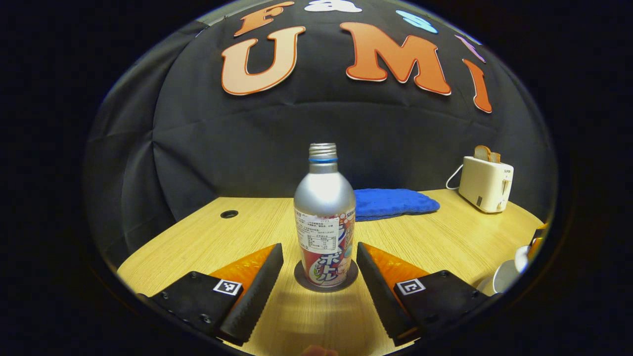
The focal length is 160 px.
Q1. the bottle, width
A1. A grasp on the bottle requires a jaw opening of about 2.0 inches.

